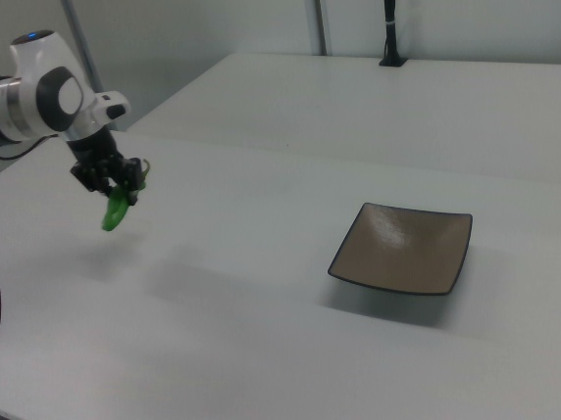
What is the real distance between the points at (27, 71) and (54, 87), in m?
0.05
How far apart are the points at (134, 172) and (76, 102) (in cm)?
19.9
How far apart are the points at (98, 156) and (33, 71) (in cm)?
20.2
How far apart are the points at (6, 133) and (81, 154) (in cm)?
16.0
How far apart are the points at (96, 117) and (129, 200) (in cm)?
19.2
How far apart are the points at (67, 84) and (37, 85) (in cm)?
4.6
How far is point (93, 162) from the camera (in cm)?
105.7
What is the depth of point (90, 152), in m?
1.04
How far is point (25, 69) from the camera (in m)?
0.90
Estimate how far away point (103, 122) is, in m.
1.03
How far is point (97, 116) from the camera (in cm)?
102.0
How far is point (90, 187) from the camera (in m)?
1.14
